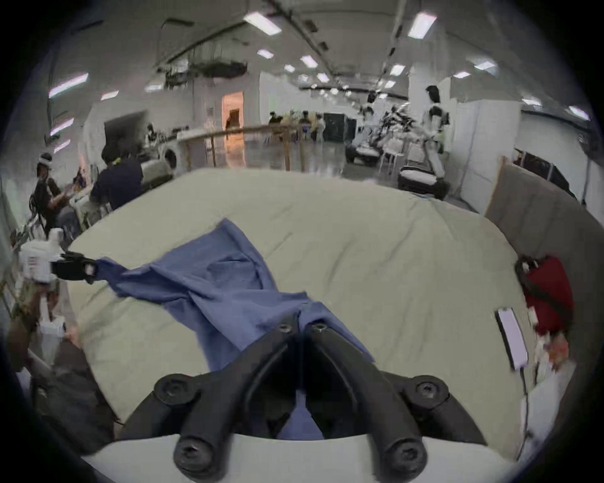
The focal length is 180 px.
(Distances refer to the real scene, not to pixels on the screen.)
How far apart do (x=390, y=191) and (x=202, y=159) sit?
284.5cm

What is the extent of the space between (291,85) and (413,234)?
869.0 cm

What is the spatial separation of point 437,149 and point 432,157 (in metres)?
0.122

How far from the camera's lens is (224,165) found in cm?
366.3

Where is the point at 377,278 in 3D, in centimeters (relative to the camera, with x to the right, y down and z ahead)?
(15.2, 7.4, 33.5)

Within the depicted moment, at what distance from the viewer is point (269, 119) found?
592.3 cm

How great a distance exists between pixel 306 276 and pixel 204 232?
323 mm

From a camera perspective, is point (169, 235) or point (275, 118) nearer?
point (169, 235)

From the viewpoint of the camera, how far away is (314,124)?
5.611 m

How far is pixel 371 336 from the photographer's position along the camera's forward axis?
0.235 m

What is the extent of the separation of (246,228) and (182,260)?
0.631ft

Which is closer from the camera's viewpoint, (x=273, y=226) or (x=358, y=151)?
(x=273, y=226)

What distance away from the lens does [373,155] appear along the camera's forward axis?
305.9 centimetres

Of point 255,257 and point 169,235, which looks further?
point 169,235

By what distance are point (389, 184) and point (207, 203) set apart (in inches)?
101.56

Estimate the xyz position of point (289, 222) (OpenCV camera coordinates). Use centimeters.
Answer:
(-3.6, -5.3, 50.2)

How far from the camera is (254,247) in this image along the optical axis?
395 mm

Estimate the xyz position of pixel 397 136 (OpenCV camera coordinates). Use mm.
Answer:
(2354, -2609, 3515)

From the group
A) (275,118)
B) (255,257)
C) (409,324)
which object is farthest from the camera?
(275,118)

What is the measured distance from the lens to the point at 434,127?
1378 millimetres

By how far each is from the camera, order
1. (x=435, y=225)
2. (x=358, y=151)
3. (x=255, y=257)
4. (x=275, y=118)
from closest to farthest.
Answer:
(x=255, y=257) → (x=435, y=225) → (x=358, y=151) → (x=275, y=118)

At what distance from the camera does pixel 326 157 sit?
406.2 cm

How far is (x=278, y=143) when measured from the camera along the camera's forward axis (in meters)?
5.924
